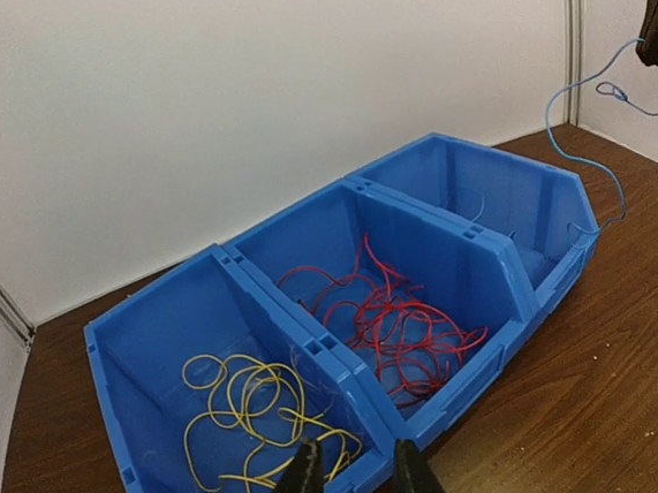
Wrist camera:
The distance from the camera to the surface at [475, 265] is 11.7 inches.
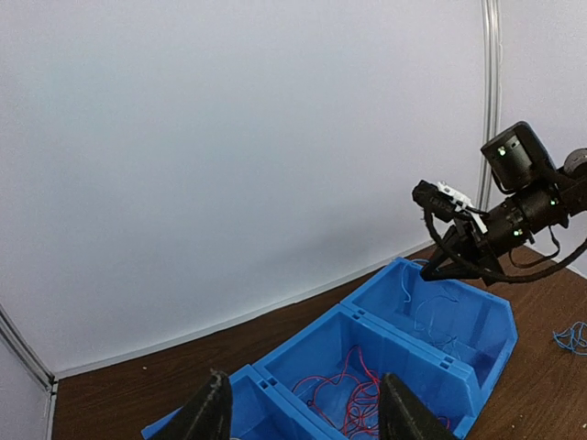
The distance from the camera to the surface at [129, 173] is 16.2 inches.
